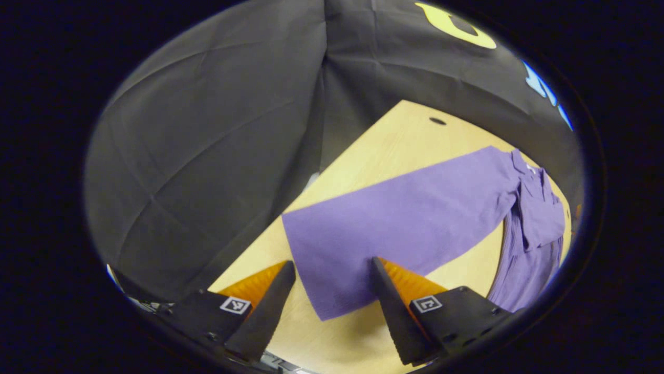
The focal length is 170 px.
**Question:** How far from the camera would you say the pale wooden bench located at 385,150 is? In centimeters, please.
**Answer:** 28.0 centimeters.

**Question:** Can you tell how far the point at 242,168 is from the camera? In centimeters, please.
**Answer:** 55.5 centimeters.

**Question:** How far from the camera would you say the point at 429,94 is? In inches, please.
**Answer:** 19.3 inches.

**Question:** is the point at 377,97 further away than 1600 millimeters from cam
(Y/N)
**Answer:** N.

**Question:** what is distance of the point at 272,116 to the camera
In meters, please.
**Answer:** 0.573 meters.

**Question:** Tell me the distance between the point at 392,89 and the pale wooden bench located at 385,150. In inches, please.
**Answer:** 21.1 inches.

